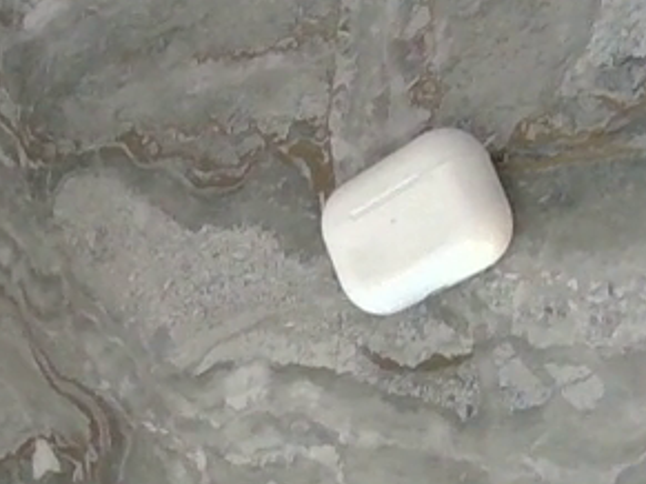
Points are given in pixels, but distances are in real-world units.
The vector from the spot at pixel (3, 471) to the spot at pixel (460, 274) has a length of 0.272 m.
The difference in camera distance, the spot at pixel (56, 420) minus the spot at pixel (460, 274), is 0.134 m.
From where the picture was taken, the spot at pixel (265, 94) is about 0.328 m away.
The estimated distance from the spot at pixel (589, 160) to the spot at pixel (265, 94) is 0.129 m.
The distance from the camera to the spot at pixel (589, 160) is 0.249 m.
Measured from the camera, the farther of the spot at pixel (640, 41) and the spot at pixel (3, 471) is the spot at pixel (3, 471).
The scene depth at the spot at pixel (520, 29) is 0.266 m.
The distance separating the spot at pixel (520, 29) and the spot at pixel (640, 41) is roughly 0.036 m.
